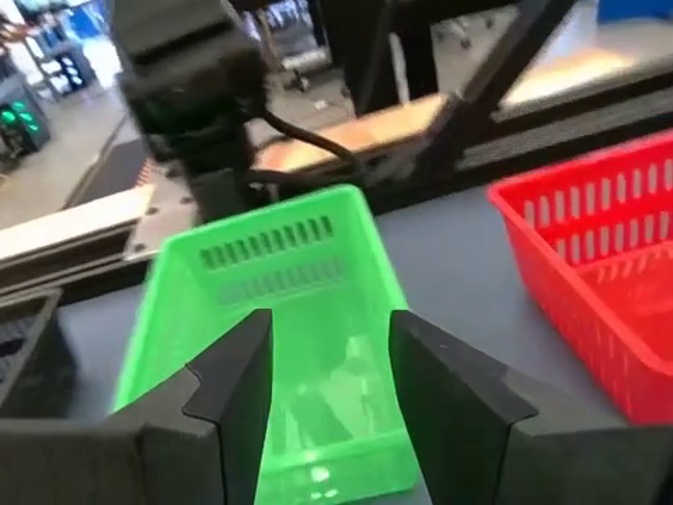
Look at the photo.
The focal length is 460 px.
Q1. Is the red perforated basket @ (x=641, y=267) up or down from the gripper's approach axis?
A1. down

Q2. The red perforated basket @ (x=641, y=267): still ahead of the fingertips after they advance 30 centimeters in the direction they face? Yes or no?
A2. no

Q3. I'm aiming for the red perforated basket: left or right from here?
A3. right

